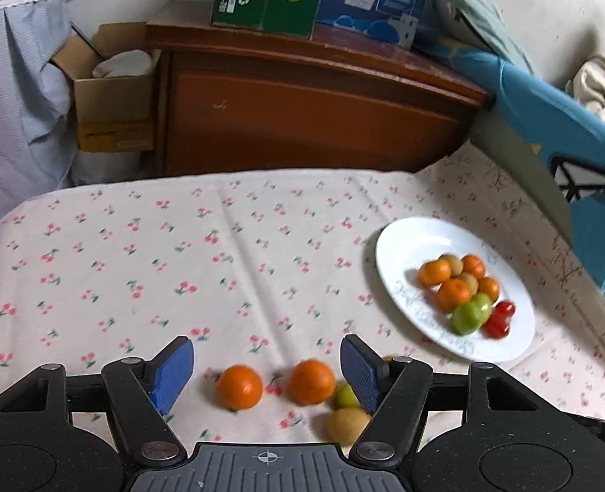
Q: If you stretched a string from the surface at column 352, row 67 straight to the surface at column 519, row 294, how long would it be?
A: 33.4 cm.
Q: What's the z-distance of the surface at column 49, row 60 from the camera?
A: 40.0 cm.
Q: Tell me whether the surface at column 315, row 399 is closer to the camera than the surface at column 519, row 294.
A: Yes.
Q: Is it the surface at column 277, row 319 or the surface at column 352, row 67 that's closer to the camera?
A: The surface at column 277, row 319.
Q: Is the surface at column 311, row 449 less than 8 cm out from the lens?
A: Yes.
